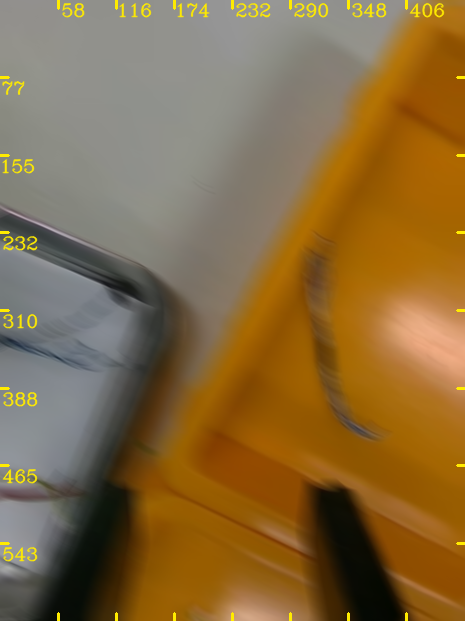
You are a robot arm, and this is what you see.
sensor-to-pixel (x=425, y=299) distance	28.1 centimetres
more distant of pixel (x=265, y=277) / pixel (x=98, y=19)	Pixel (x=98, y=19)
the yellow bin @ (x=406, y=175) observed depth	27.3 centimetres
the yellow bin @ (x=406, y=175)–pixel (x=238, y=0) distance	16.5 centimetres
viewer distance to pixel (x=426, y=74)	23.3 centimetres
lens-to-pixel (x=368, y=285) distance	27.7 centimetres
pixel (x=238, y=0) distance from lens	25.4 centimetres
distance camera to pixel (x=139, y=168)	25.8 centimetres
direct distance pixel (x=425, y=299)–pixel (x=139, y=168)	22.6 centimetres
